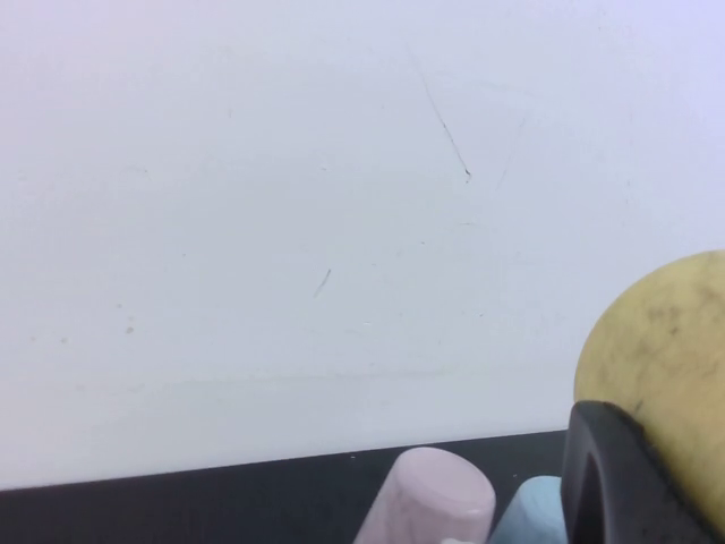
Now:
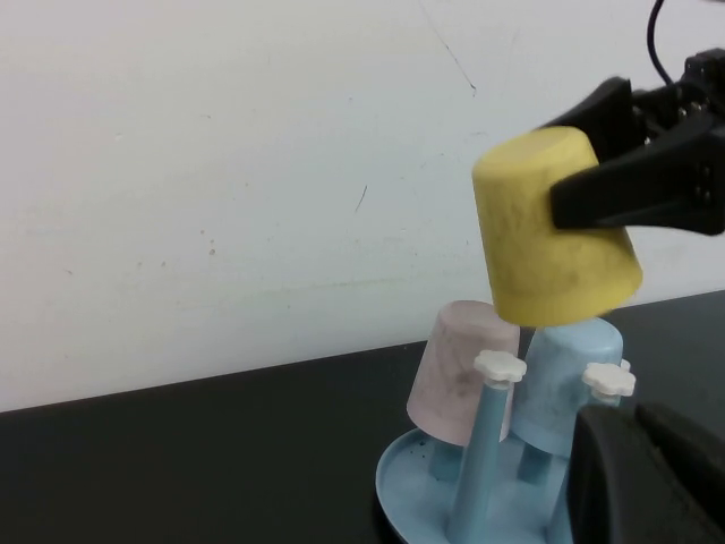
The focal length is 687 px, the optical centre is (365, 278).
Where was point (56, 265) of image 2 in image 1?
out of view
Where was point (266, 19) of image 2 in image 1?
[237, 70]
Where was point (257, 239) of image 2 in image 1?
[192, 322]
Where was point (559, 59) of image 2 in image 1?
[570, 157]
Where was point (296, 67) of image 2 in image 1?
[266, 129]
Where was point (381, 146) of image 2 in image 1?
[356, 230]
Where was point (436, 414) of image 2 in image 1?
out of view
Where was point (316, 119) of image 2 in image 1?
[283, 191]
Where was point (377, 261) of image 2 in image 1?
[335, 357]
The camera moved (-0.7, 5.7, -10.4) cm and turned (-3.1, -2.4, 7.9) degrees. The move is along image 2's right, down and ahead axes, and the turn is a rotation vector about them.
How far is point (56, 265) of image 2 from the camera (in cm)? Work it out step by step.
Same point in image 1: out of view, so can't triangulate
Depth ≈ 56.2 cm
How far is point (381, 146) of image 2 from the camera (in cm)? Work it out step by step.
Same point in image 1: (356, 230)
Lens distortion: small
Without the rotation = (356, 230) rotated by (3.1, 2.4, -7.9) degrees = (376, 192)
Shift in y = 192 − 146 = 46 px
Pixels from centre = 192 − 278 = -86 px
Depth = (focal length × move down − pixels from centre × move ahead) ÷ shift = (687 × 5.7 − (-86) × (-10.4)) ÷ 46 = (3915.9 − 894.4) ÷ 46 = 3021.5 ÷ 46 = 65.7 cm
